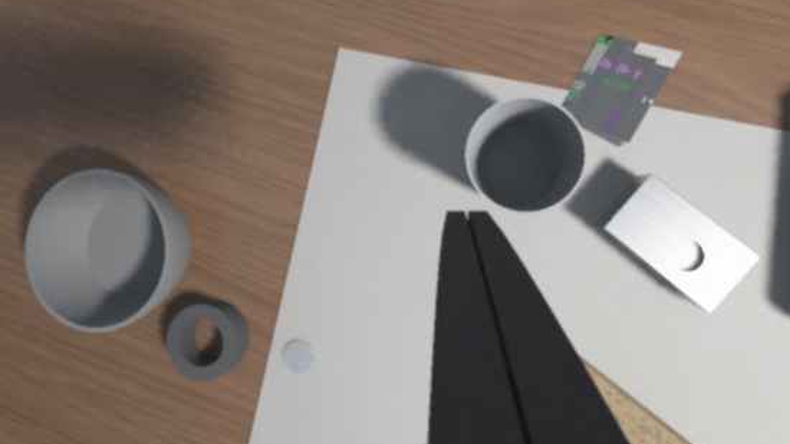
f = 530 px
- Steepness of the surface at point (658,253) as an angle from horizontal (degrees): 0
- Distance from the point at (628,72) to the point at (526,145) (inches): 2.9
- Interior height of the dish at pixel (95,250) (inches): 1.6
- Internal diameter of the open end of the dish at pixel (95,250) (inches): 3.9
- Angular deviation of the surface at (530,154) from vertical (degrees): 90
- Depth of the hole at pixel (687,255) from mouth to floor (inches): 0.2
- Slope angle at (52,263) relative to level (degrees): 77
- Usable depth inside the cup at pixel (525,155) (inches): 3.2
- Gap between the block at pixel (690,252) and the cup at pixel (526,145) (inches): 1.2
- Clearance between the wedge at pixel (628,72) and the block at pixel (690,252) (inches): 0.8
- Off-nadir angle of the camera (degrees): 11
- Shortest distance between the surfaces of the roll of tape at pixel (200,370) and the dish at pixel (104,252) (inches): 0.6
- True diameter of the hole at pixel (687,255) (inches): 0.7
